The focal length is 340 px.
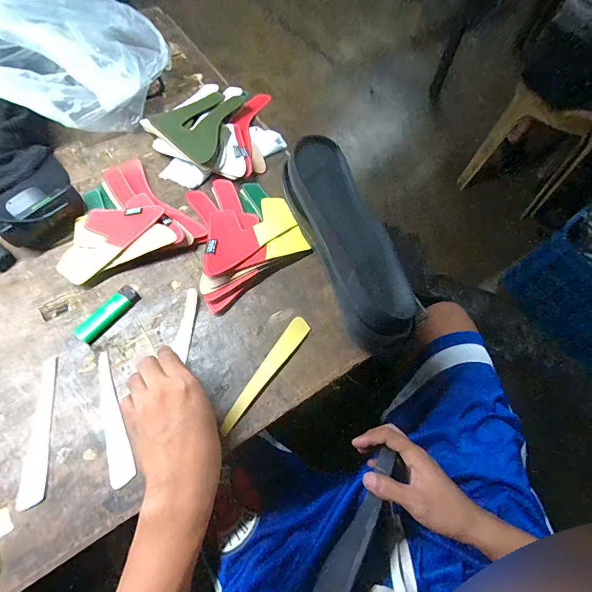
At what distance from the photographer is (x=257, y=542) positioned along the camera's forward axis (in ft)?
1.398

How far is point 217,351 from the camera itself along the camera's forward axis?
0.405m

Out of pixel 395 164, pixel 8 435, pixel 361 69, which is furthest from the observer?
pixel 361 69

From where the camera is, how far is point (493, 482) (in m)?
0.458

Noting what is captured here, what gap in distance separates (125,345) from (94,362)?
3.7 cm

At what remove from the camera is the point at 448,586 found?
0.375 meters

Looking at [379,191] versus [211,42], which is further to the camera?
[211,42]

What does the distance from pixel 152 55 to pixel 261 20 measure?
5.832 feet

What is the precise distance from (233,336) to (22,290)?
27.5cm

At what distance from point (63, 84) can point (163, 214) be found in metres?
0.244

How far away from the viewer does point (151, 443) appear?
0.290 metres

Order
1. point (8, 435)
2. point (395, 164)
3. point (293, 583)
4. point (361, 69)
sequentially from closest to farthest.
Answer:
point (8, 435) < point (293, 583) < point (395, 164) < point (361, 69)

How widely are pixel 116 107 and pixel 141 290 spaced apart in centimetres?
29.2

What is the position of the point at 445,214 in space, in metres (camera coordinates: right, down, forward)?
(0.631, -0.345, 1.441)

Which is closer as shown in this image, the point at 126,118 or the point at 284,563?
the point at 284,563

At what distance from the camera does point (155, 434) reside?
0.292 metres

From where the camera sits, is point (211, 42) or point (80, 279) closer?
point (80, 279)

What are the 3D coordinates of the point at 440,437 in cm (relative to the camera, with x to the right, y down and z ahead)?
(21.0, 20.6, 49.7)

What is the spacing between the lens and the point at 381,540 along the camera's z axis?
0.403 metres

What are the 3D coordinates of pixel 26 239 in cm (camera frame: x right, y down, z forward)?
(-34.2, -7.2, 43.3)

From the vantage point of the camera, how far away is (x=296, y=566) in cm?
42.4

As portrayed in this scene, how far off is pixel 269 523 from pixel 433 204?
133.7cm

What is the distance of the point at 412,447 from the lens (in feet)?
1.298
